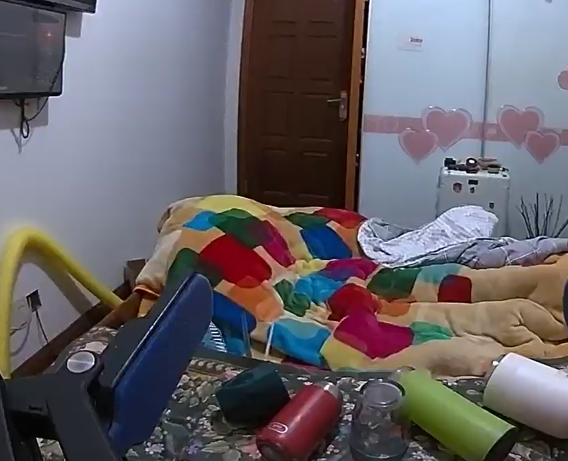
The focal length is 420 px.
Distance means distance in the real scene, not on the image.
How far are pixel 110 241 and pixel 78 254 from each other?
0.234 meters

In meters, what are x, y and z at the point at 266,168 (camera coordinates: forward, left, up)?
(3.102, 0.130, 0.454)

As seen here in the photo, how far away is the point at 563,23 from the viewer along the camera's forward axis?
5.793ft

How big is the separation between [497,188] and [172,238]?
1.536 metres

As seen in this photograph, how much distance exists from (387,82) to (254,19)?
1250mm

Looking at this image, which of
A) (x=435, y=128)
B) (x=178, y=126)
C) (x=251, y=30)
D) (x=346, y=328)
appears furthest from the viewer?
(x=251, y=30)

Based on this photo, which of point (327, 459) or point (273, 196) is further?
point (273, 196)

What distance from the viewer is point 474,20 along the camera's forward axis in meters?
1.919

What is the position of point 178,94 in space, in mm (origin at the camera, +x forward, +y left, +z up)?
(2312, 638, 752)

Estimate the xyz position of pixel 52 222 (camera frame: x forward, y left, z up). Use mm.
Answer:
(1423, 887, -13)

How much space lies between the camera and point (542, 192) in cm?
207.8

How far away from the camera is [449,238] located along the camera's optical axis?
3.757ft

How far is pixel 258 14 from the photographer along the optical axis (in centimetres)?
277.7

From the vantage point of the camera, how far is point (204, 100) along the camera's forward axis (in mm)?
2650

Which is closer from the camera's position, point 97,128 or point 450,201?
point 97,128

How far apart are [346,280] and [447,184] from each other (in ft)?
3.741

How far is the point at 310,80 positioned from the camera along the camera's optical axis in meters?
2.816

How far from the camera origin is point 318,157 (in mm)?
2962

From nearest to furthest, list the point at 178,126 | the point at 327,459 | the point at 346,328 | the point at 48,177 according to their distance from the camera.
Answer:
the point at 327,459 → the point at 346,328 → the point at 48,177 → the point at 178,126

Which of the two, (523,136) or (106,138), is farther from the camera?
(523,136)

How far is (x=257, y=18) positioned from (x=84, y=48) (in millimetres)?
1698

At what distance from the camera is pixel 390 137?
2.253m

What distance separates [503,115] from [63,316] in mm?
2385
